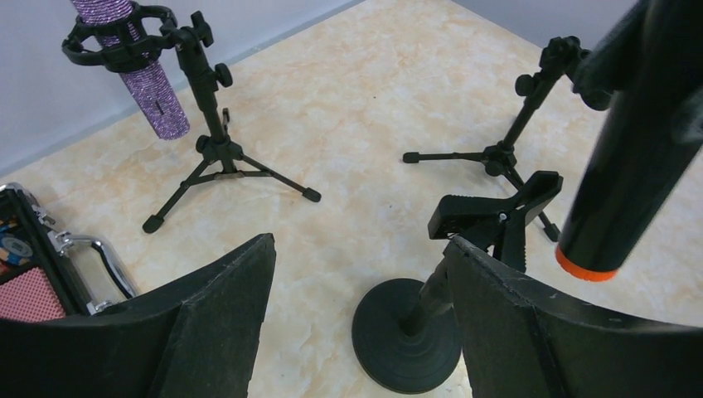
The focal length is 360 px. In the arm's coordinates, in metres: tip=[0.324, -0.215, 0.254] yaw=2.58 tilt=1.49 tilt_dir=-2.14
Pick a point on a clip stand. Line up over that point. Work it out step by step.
Clip stand: pixel (564, 54)
Where the gripper would land: (346, 363)
Gap right in the image ≈ 0.194 m
Gap up in the image ≈ 0.228 m
Image right, in the arm's axes = (cos(yaw), sin(yaw)) = (cos(2.58), sin(2.58)) = (-0.846, 0.533)
Image up, in the arm's axes = (-sin(yaw), cos(yaw)) = (-0.533, -0.846)
Move = gap right × image right + gap up × image up = 0.194 × (-0.846, 0.533) + 0.228 × (-0.533, -0.846) = (-0.286, -0.089) m
Target = tip + move = (0.324, -0.215) + (-0.286, -0.089) = (0.038, -0.304) m
Distance to move = √((-0.286)² + (-0.089)²) = 0.300 m
Lined up already (within 0.02 m)? 0.300 ≥ 0.02, so no
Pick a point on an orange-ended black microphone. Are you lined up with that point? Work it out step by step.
Orange-ended black microphone: pixel (645, 61)
Where the gripper would land: (346, 363)
Gap right in the image ≈ 0.100 m
Gap up in the image ≈ 0.043 m
Image right, in the arm's axes = (cos(yaw), sin(yaw)) = (cos(2.58), sin(2.58)) = (-0.846, 0.533)
Image up, in the arm's axes = (-sin(yaw), cos(yaw)) = (-0.533, -0.846)
Move = gap right × image right + gap up × image up = 0.100 × (-0.846, 0.533) + 0.043 × (-0.533, -0.846) = (-0.108, 0.017) m
Target = tip + move = (0.324, -0.215) + (-0.108, 0.017) = (0.216, -0.198) m
Distance to move = √((-0.108)² + 0.017²) = 0.109 m
Lined up (within 0.02 m)? 0.109 ≥ 0.02, so no
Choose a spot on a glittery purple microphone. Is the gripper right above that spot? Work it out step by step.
Glittery purple microphone: pixel (147, 83)
Where the gripper would land: (346, 363)
Gap right in the image ≈ -0.199 m
Gap up in the image ≈ 0.220 m
Image right, in the arm's axes = (cos(yaw), sin(yaw)) = (cos(2.58), sin(2.58)) = (-0.846, 0.533)
Image up, in the arm's axes = (-sin(yaw), cos(yaw)) = (-0.533, -0.846)
Move = gap right × image right + gap up × image up = -0.199 × (-0.846, 0.533) + 0.220 × (-0.533, -0.846) = (0.051, -0.292) m
Target = tip + move = (0.324, -0.215) + (0.051, -0.292) = (0.375, -0.507) m
Distance to move = √(0.051² + (-0.292)²) = 0.296 m
Lined up (within 0.02 m)? 0.296 ≥ 0.02, so no
